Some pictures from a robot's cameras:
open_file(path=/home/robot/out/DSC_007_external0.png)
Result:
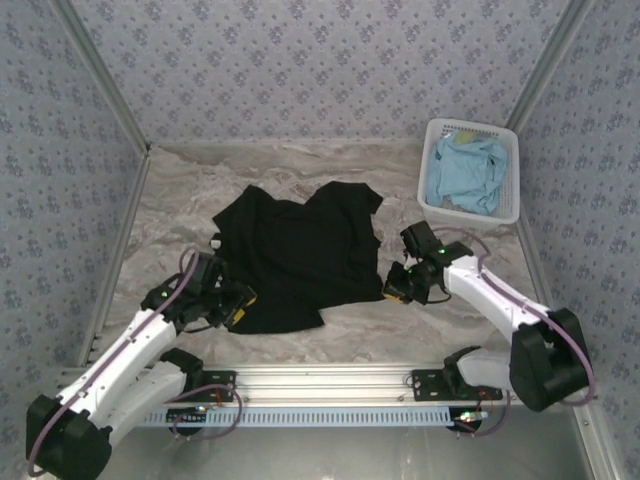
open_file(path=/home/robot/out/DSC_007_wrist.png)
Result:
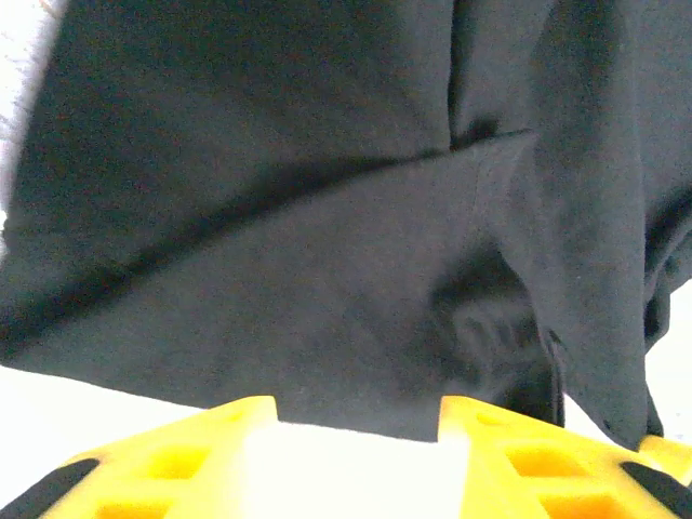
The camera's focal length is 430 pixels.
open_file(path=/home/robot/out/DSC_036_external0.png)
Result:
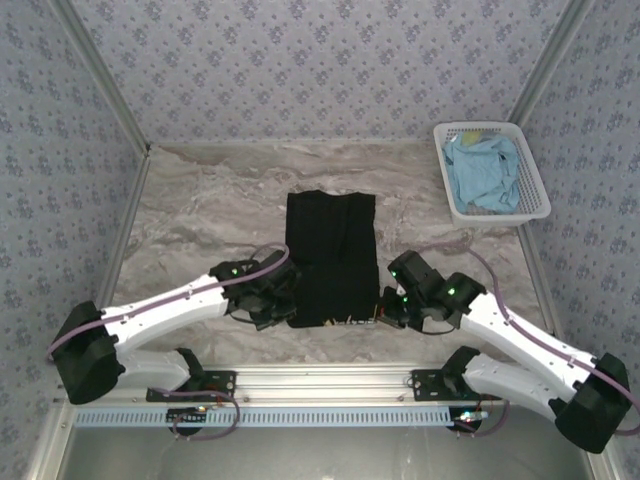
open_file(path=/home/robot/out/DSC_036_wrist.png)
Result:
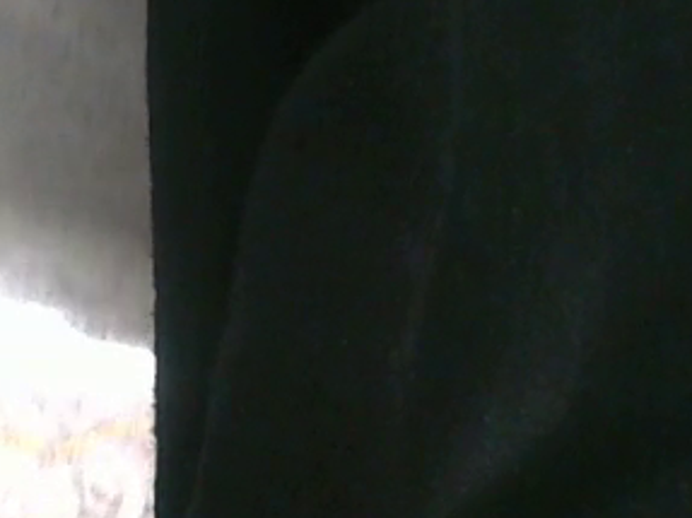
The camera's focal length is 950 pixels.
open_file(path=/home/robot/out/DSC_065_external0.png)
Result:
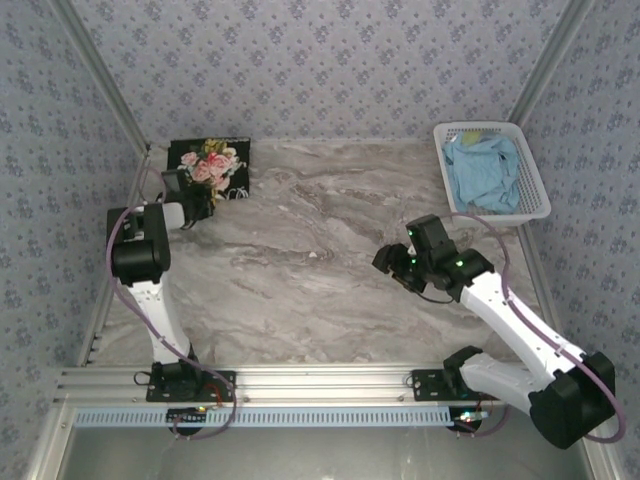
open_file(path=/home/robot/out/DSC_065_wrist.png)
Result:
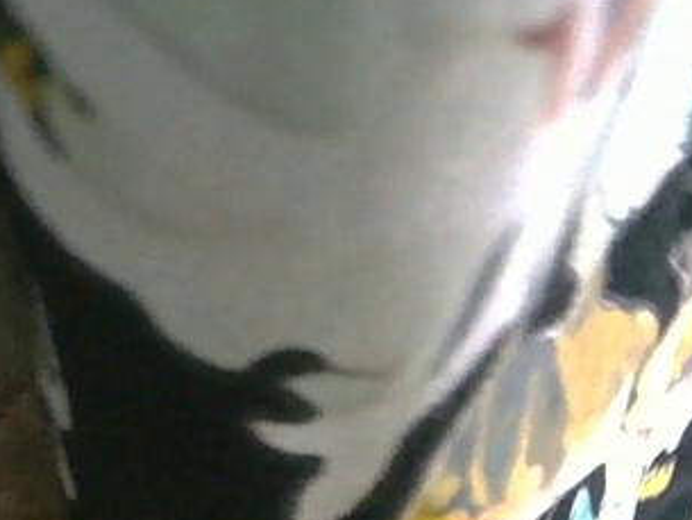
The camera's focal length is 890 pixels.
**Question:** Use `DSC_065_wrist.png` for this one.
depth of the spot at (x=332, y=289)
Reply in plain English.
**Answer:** That's 0.040 m.

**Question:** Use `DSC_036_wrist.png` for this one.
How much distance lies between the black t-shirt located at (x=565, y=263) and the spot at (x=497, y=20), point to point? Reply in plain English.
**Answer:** roughly 0.044 m

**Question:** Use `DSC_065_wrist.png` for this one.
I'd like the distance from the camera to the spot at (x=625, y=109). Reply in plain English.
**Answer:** 0.051 m, roughly.

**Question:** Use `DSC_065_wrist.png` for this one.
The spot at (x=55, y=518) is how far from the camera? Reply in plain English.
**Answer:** Its depth is about 0.078 m.

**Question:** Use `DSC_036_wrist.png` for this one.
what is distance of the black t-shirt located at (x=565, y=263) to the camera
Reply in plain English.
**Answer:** Its depth is about 0.172 m.

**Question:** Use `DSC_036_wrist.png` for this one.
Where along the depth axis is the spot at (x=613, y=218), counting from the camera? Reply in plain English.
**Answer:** Approximately 0.175 m.

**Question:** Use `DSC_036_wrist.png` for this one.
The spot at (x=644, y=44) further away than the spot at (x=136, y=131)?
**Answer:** Yes.

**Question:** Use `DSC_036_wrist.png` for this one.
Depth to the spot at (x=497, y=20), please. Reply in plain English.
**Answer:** Its depth is about 0.155 m.

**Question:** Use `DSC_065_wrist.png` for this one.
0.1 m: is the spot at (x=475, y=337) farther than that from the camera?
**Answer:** No.

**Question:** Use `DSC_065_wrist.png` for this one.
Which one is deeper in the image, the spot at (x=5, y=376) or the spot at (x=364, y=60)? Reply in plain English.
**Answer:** the spot at (x=5, y=376)

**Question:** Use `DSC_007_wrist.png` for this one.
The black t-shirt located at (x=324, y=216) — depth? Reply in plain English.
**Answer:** 0.153 m from the camera.

